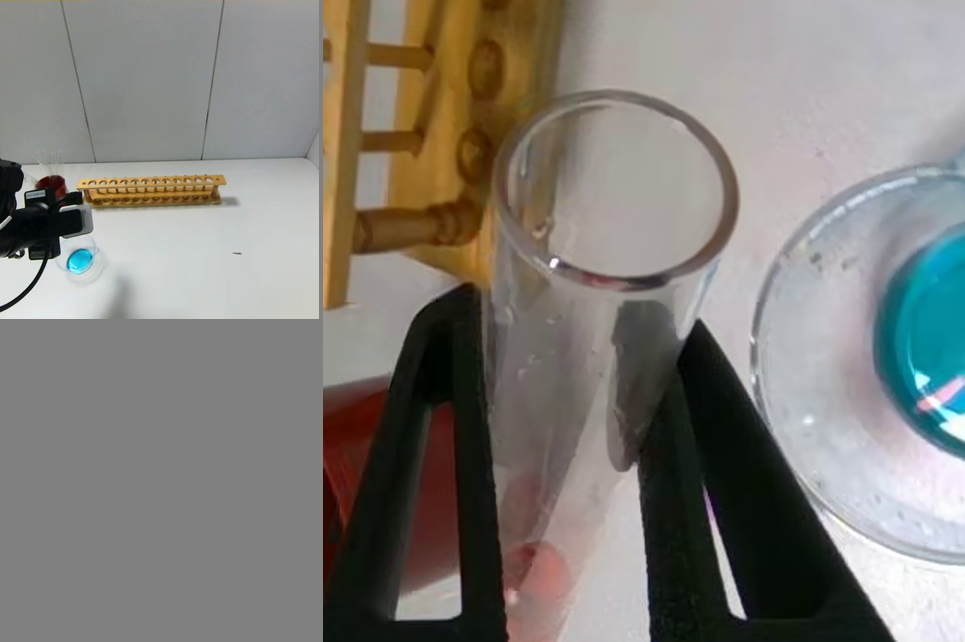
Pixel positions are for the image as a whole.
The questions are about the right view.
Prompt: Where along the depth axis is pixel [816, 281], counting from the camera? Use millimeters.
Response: About 282 mm

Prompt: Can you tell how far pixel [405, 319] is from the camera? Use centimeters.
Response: About 39.0 cm

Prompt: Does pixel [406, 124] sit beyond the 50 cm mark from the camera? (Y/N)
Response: N

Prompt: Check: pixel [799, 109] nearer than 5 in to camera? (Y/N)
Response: N

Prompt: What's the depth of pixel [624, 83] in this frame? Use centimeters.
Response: About 31.4 cm

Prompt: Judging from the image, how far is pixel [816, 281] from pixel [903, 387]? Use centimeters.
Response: About 3.7 cm

